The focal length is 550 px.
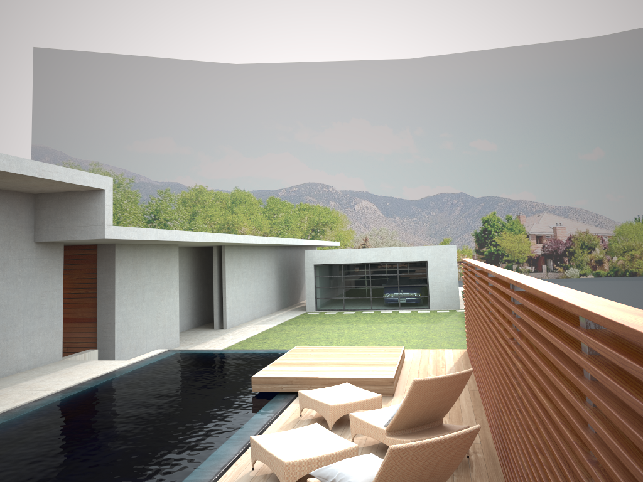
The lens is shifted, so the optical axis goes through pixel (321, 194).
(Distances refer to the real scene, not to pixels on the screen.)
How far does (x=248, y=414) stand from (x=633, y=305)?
86.7 ft

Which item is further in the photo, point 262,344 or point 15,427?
point 262,344

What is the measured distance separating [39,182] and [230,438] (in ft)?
18.4

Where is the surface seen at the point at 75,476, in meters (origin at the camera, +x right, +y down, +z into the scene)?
(-2.26, 2.58, 5.08)

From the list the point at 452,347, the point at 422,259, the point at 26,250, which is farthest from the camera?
the point at 422,259

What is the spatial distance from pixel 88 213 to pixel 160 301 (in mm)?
5461

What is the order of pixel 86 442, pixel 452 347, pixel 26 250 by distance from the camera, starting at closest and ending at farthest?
pixel 86 442 → pixel 26 250 → pixel 452 347

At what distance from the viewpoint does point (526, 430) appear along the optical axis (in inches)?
126

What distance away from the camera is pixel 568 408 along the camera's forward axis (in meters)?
2.15

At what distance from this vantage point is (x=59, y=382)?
29.7ft

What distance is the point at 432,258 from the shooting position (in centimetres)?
2435

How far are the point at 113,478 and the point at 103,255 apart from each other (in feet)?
29.4

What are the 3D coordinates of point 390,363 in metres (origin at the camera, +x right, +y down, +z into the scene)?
(1.04, 2.56, 8.40)

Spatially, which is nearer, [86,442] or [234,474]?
[234,474]

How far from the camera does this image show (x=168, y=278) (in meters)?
15.7

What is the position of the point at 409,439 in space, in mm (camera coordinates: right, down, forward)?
(768, 2151, 4866)

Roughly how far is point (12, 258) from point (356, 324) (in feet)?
41.3

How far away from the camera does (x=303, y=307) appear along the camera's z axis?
2710 centimetres

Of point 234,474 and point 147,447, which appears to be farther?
point 147,447

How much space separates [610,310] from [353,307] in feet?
78.1

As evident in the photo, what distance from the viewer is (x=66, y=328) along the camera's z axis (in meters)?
13.5

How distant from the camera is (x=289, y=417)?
262 inches

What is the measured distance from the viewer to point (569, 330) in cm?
197
